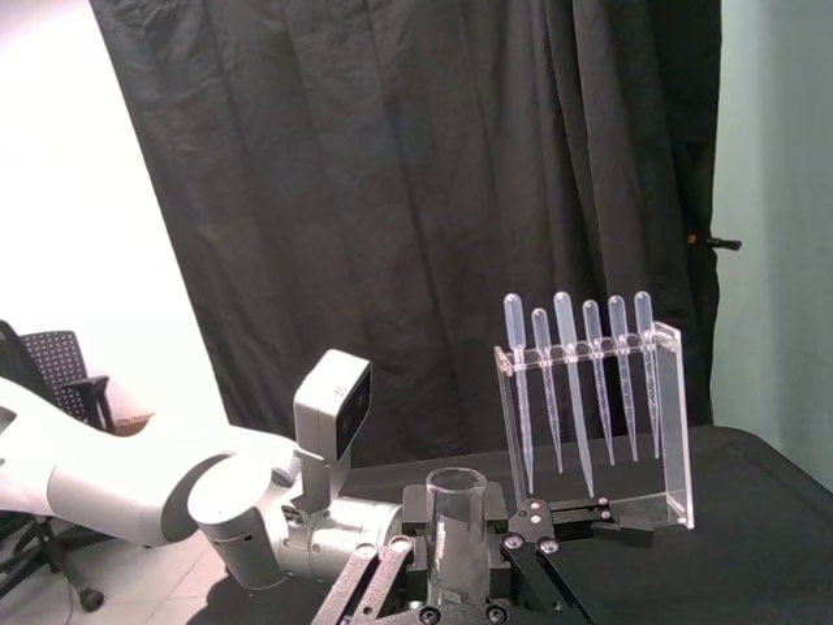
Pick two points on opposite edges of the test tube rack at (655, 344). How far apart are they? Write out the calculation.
True span: about 16.1 cm
Opposite edges: (504, 418), (685, 405)
Span in the image = sqrt((685 - 504)^2 + (418 - 405)^2) = 181 px
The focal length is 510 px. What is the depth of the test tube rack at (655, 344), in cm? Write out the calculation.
Distance from the camera = focal length * true span / span in the image = 510 * 16.1 / 181 = 45.4 cm
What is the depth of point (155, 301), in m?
2.312
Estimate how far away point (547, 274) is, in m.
1.028
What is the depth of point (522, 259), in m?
1.070
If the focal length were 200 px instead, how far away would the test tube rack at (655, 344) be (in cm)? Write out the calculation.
Distance from the camera = focal length * true span / span in the image = 200 * 16.1 / 181 = 17.8 cm
